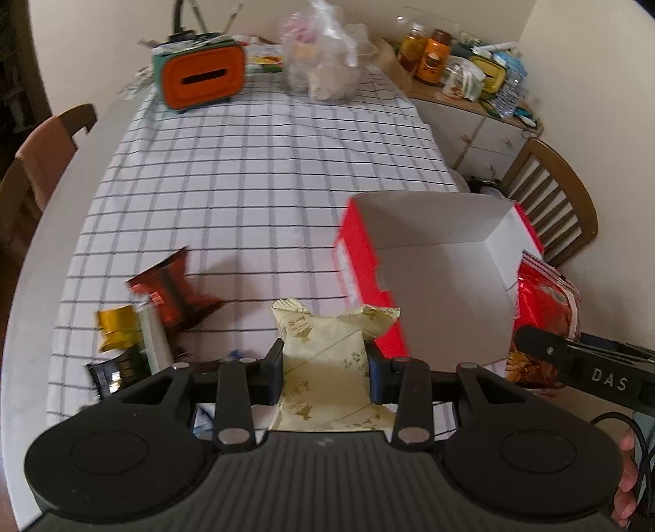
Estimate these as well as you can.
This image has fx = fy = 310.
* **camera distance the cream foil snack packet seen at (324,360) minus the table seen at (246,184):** -14 inches
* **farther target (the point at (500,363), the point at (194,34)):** the point at (194,34)
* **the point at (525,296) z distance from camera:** 7 inches
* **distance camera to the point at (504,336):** 16 inches
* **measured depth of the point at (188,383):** 3 inches
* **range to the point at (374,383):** 4 inches
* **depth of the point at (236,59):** 20 inches
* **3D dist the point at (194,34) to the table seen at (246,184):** 17 inches
